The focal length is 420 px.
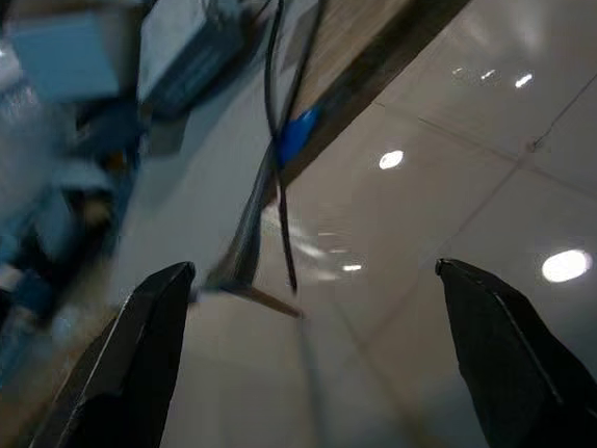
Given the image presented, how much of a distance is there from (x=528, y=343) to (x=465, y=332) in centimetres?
2.3

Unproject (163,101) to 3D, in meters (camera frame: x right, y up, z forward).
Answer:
(-0.074, 0.068, 0.227)

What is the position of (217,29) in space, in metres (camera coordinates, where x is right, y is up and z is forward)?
(-0.038, 0.091, 0.192)

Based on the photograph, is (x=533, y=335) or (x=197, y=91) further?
(x=197, y=91)

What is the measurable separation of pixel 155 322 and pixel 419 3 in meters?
0.10

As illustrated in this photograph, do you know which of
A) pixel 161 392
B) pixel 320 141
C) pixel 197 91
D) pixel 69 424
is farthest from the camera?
pixel 197 91

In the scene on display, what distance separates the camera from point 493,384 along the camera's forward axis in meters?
0.08

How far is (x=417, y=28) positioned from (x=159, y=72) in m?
0.15

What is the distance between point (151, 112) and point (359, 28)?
0.489 ft

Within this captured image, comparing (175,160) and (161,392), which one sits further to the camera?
(175,160)

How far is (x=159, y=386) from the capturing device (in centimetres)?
8.2

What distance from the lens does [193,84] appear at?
0.22 m

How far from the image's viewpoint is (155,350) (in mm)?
79

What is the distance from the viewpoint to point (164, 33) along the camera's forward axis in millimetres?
223

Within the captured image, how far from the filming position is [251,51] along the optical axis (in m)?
0.20

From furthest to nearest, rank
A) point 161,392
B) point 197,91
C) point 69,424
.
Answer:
point 197,91, point 161,392, point 69,424

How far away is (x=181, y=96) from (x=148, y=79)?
22 millimetres

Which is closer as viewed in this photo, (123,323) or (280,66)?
(123,323)

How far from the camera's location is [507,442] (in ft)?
0.25

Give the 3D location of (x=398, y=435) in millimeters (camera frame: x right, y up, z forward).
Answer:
(187, -393, 792)

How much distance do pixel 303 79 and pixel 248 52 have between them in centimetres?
8.0

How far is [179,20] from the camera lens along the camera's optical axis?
0.21 m

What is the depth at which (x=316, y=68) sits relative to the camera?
0.446 ft
